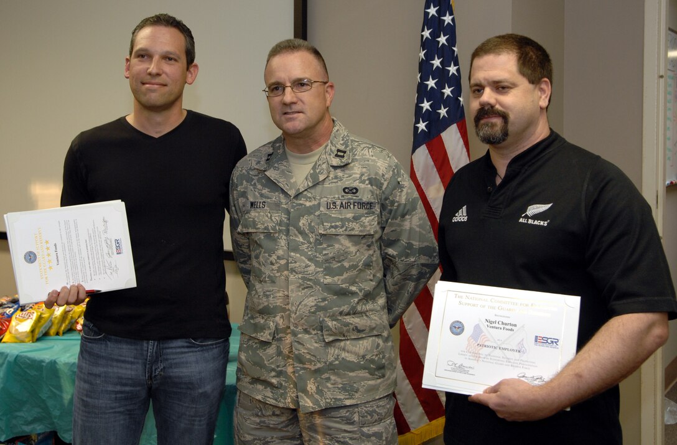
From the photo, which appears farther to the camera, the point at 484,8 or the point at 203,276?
the point at 484,8

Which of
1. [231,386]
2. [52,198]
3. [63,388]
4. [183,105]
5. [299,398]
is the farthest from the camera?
[52,198]

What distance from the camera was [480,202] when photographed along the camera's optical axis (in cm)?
139

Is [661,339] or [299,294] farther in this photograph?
[299,294]

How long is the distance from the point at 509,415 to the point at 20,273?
1.35m

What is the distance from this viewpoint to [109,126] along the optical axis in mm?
1786

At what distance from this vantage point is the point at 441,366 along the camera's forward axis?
1267 millimetres

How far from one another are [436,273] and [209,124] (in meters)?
1.15

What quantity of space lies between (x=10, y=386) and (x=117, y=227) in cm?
145

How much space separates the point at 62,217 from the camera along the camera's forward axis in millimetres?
1616

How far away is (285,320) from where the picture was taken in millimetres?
1607

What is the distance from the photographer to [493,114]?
1335 mm

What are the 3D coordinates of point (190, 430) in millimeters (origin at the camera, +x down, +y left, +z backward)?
(613, 435, -1665)

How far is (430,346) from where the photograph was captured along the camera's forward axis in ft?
4.23

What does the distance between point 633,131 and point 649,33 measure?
0.43m

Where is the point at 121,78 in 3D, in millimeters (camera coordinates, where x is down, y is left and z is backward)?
(-875, 1319, -3434)

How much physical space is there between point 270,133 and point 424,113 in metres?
0.94

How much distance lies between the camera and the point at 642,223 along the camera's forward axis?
116 cm

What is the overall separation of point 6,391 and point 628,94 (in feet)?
10.2

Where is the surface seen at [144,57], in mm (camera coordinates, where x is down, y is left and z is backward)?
(-503, 593, -1728)

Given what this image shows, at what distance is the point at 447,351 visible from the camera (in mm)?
1268

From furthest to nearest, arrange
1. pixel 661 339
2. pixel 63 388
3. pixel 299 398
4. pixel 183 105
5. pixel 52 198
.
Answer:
1. pixel 52 198
2. pixel 183 105
3. pixel 63 388
4. pixel 299 398
5. pixel 661 339

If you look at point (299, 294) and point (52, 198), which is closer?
point (299, 294)
